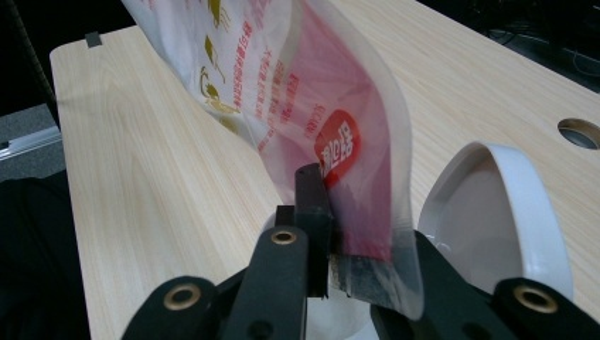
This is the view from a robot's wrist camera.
Which is at a greater distance from the camera, pixel [389, 29] or pixel [193, 216]? Answer in a sentence.
For pixel [389, 29] versus pixel [193, 216], the deeper object is pixel [389, 29].
